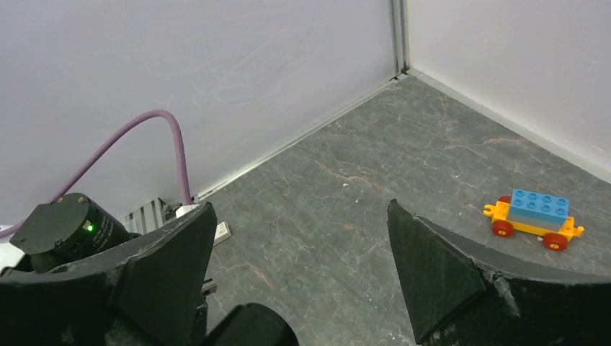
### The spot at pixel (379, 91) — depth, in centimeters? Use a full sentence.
Measured from the camera, the spot at pixel (379, 91) is 78.1 centimeters away.

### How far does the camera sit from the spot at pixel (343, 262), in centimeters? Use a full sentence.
In camera coordinates, the spot at pixel (343, 262) has a depth of 52.3 centimeters.

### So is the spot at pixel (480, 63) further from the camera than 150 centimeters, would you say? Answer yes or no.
no

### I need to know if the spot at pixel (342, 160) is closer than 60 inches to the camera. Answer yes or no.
yes

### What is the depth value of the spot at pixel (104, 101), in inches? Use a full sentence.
The spot at pixel (104, 101) has a depth from the camera of 22.9 inches.

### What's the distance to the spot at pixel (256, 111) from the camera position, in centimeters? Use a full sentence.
Relative to the camera, the spot at pixel (256, 111) sits at a depth of 74.2 centimeters.

